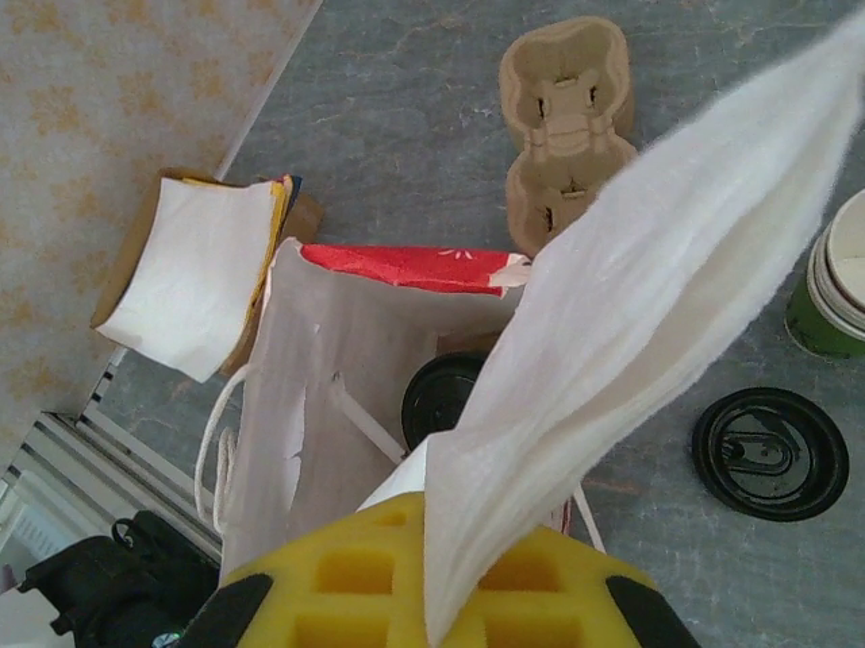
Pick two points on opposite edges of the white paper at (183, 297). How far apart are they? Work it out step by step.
Physical span ≈ 20.5 cm
Endpoints: (156, 360), (231, 188)
Span in the image = √((231 − 156)² + (360 − 188)²) = 188 px
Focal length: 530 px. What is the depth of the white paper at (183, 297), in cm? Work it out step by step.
Distance from the camera = focal length × physical span ÷ span in the image = 530 × 20.5 ÷ 188 = 57.8 cm
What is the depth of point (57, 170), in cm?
57.0
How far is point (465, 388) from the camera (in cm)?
33.3
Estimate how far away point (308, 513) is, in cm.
29.0
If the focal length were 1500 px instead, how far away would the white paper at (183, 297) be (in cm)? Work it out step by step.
Distance from the camera = focal length × physical span ÷ span in the image = 1500 × 20.5 ÷ 188 = 163.6 cm
